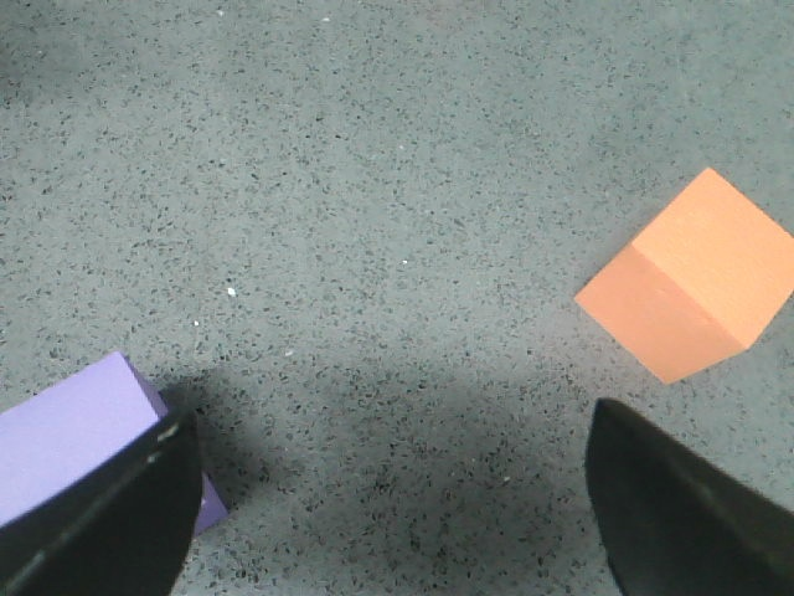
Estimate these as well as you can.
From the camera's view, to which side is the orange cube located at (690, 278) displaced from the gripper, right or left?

right

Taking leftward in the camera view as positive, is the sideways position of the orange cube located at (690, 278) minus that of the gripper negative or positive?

negative

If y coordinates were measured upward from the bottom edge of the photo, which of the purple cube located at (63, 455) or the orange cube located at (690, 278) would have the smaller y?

the purple cube

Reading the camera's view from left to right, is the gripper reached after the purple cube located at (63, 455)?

yes

